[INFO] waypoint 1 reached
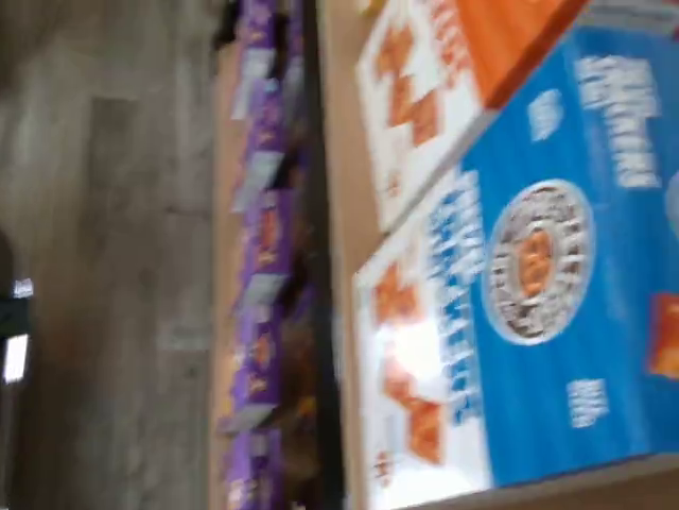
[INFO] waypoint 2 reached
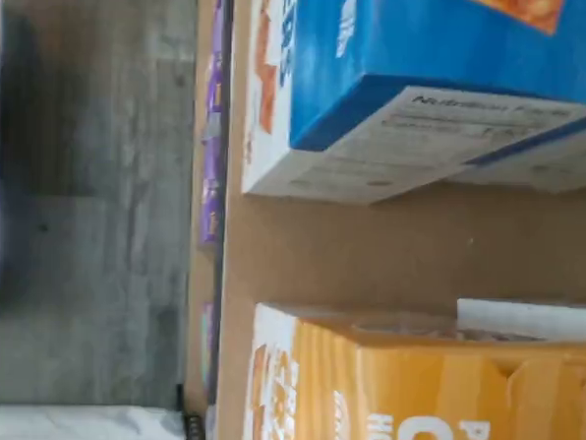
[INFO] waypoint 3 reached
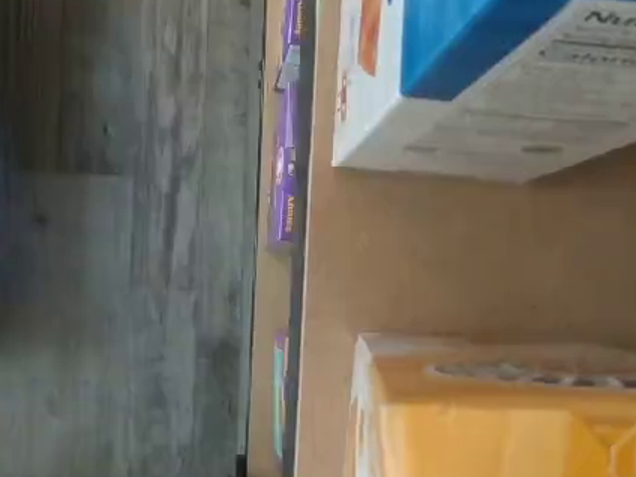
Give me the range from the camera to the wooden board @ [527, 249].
Maybe 335mm.
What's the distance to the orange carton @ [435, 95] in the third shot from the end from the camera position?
The orange carton @ [435, 95] in the third shot from the end sits about 362mm away.
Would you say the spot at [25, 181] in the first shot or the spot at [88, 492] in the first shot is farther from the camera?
The spot at [25, 181] in the first shot sits farther back.
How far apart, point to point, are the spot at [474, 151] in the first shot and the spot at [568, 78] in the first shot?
I get 59mm.
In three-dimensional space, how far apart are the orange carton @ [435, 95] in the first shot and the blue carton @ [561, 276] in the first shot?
Just about 183mm.
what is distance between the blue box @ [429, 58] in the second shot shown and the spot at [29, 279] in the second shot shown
Around 976mm, point to point.
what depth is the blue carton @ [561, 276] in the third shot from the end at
About 210mm.
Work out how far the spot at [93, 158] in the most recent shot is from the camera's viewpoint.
1035mm.
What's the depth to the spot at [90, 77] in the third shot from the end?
The depth is 1274mm.
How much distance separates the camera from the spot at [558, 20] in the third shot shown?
The depth is 135mm.
